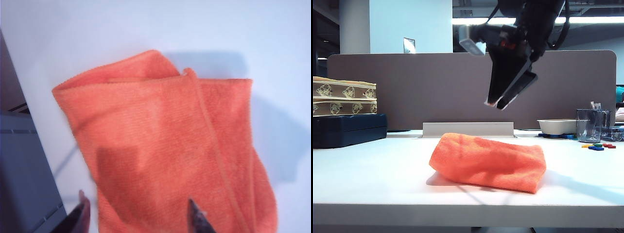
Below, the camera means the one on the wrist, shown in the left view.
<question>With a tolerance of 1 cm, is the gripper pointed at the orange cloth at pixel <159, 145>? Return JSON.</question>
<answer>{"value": false}</answer>
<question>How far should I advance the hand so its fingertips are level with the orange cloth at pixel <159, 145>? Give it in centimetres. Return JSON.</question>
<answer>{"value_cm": 7.4}</answer>
